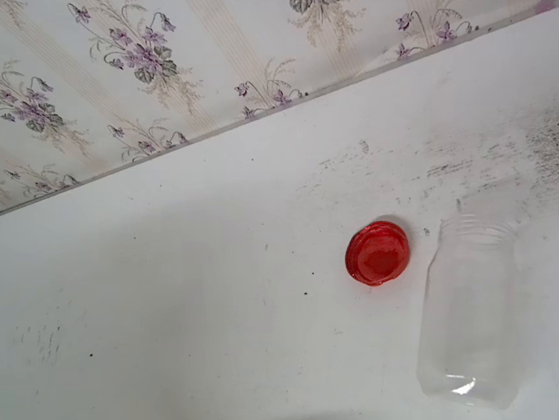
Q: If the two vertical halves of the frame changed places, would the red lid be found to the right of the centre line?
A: no
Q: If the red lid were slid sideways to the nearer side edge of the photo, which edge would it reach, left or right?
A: right
